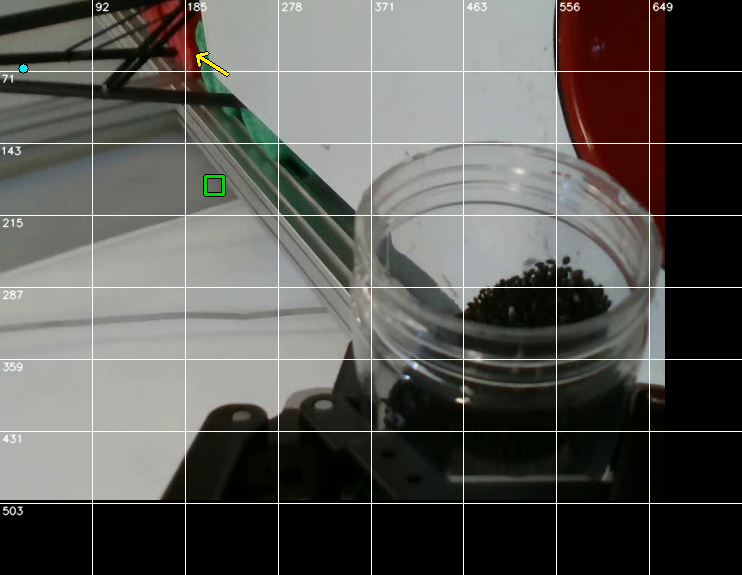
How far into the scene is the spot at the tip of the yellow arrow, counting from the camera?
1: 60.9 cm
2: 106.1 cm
2: 106.1 cm
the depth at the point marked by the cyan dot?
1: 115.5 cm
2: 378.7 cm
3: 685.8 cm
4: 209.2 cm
1: 115.5 cm
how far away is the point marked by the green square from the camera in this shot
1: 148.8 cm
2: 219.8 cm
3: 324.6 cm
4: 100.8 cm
4: 100.8 cm
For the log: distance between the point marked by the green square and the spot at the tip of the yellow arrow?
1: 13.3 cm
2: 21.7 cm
2: 21.7 cm
